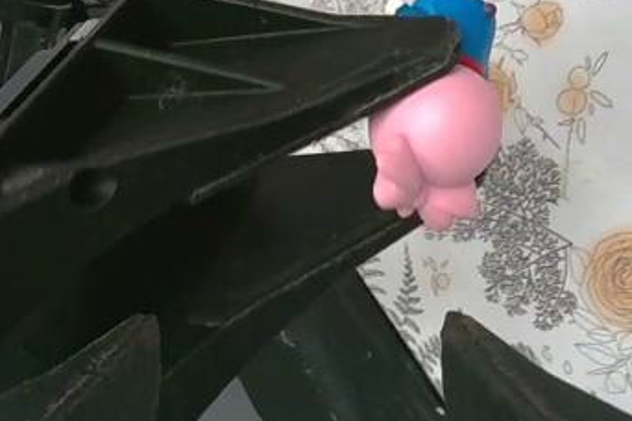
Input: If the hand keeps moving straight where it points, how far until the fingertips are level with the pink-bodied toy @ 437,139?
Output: approx. 0.029 m
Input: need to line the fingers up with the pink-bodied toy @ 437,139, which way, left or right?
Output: right
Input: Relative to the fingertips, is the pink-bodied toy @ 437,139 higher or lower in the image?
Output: higher
